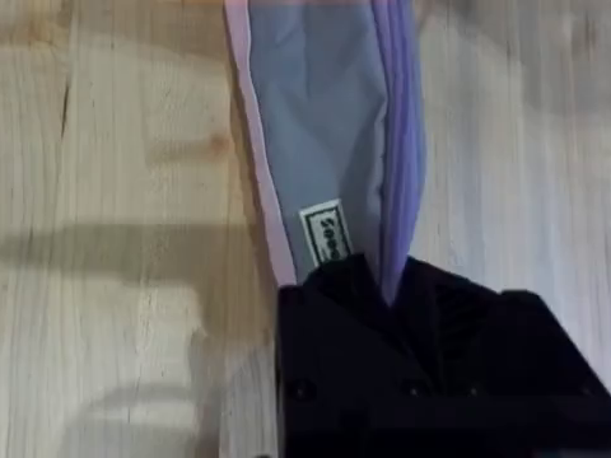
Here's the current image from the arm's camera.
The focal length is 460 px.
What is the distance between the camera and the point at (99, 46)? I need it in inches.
10.0 inches.
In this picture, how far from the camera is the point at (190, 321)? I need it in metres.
0.247 metres.
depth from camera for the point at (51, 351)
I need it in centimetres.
22.8 centimetres.
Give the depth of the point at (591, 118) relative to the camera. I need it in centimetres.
33.0 centimetres.
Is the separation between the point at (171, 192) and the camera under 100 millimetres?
Nope.
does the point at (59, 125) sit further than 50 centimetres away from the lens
Nope.
